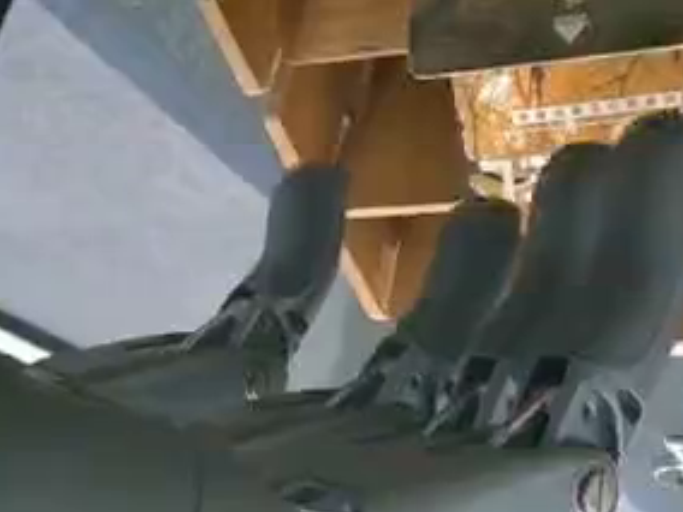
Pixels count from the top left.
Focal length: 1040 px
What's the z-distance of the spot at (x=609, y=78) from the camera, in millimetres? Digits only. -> 190
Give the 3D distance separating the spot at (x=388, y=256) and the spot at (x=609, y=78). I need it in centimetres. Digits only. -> 7.6
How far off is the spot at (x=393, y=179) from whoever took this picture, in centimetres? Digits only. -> 22.5
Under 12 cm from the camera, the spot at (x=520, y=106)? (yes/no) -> no
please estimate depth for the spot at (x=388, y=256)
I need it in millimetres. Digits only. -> 246
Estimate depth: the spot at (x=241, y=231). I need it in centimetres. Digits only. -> 213.6
